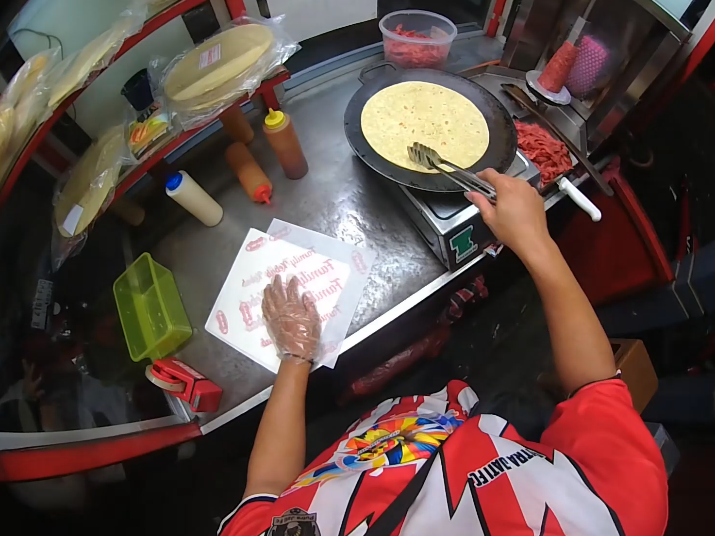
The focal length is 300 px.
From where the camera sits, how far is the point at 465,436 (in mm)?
282

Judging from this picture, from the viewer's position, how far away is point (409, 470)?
27.9 cm

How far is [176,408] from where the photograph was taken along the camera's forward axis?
1.763ft

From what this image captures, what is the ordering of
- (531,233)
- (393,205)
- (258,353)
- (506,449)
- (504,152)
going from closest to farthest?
(506,449), (531,233), (504,152), (258,353), (393,205)

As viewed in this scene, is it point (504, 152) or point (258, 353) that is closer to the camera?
point (504, 152)

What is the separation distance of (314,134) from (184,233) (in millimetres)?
434

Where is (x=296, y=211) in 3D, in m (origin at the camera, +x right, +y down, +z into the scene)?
(-0.141, -0.129, 0.664)

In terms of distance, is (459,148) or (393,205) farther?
(393,205)

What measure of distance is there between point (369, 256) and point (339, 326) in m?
0.15

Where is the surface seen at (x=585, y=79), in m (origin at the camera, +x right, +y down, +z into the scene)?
(0.604, -0.529, 0.509)

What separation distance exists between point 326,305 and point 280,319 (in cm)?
10.1

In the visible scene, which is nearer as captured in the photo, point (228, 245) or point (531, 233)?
point (531, 233)

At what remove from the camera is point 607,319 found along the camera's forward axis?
3.090 ft

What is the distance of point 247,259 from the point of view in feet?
2.08

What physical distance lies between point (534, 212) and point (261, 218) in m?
0.57

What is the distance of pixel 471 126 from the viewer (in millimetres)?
514

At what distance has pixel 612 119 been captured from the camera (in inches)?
19.36

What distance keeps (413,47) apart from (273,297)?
73.2 centimetres

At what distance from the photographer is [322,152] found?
71.9cm

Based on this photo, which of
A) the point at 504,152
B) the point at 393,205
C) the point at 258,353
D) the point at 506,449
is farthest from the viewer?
the point at 393,205

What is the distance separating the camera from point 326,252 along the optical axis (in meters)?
0.63

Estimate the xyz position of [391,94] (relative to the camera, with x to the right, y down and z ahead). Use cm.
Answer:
(6.1, -35.9, 54.0)

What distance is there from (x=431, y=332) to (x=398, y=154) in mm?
695
